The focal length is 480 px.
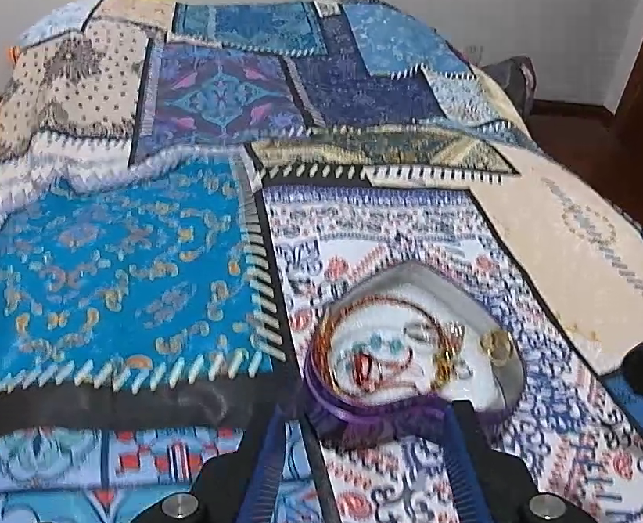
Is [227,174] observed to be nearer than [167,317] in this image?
No

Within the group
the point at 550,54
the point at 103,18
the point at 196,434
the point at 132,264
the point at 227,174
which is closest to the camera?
the point at 196,434

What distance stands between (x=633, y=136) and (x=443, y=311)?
217.4 centimetres

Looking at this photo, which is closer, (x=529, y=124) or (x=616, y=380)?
(x=616, y=380)

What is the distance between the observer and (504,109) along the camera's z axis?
71.8 cm

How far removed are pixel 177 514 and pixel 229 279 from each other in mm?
211

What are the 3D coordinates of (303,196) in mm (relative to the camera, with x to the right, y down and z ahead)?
(-13, -45, 337)

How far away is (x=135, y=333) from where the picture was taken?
248 millimetres

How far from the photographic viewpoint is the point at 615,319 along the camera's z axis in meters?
0.289

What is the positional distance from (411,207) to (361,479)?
0.213m

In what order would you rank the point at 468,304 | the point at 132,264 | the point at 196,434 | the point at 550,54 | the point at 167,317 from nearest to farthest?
the point at 196,434 < the point at 468,304 < the point at 167,317 < the point at 132,264 < the point at 550,54

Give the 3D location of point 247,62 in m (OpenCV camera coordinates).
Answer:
(-0.106, -0.277, 0.626)

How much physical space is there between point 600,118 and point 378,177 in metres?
2.218

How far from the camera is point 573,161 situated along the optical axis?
1715 millimetres

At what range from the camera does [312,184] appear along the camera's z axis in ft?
1.149

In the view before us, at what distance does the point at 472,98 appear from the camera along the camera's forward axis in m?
0.665

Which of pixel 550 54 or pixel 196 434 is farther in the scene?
pixel 550 54

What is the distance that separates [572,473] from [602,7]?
2153 millimetres

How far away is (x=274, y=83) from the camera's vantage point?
23.83 inches

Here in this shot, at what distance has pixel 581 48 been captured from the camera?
1751 millimetres

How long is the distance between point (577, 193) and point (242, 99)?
40.3 cm

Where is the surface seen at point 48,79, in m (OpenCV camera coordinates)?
(-0.357, -0.238, 0.518)

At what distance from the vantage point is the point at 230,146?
0.480 meters
